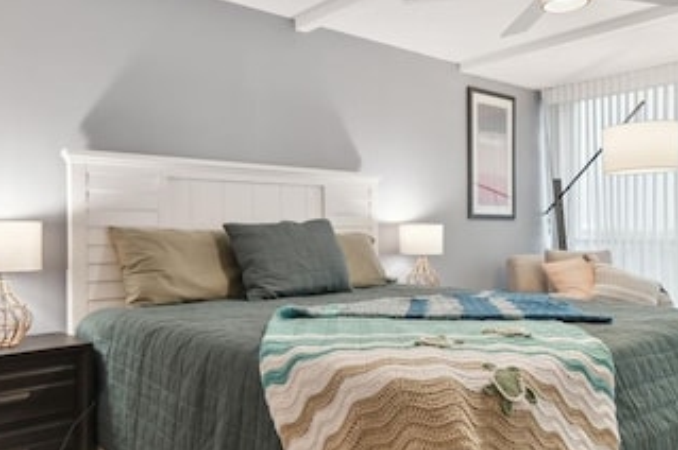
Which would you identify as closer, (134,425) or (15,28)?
(134,425)

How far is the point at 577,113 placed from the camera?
5.24 meters

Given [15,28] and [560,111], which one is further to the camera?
[560,111]

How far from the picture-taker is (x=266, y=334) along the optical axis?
5.93 ft

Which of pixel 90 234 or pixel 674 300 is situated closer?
pixel 90 234

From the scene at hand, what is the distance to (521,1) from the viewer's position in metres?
3.45

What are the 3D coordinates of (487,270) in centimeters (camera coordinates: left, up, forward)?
(-128, -39, 503)

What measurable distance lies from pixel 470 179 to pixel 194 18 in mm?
2531

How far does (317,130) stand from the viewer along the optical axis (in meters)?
3.98

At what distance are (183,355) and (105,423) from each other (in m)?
0.78

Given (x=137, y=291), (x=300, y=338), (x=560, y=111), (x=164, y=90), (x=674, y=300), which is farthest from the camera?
(x=560, y=111)

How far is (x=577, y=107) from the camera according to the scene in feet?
17.2

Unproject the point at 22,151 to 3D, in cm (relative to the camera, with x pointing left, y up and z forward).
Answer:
(144, 34, 286)

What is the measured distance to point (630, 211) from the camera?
4.86 m

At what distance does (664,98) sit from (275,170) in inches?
127

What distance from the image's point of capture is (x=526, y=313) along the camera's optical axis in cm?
207

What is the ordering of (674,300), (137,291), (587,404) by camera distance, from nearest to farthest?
(587,404)
(137,291)
(674,300)

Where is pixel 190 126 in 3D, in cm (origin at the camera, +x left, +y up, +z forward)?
(82, 55, 342)

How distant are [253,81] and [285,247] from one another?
3.85ft

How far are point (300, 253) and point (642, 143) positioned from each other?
218cm

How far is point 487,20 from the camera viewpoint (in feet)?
12.4

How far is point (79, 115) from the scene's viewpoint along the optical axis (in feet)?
9.98

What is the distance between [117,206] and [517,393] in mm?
2399
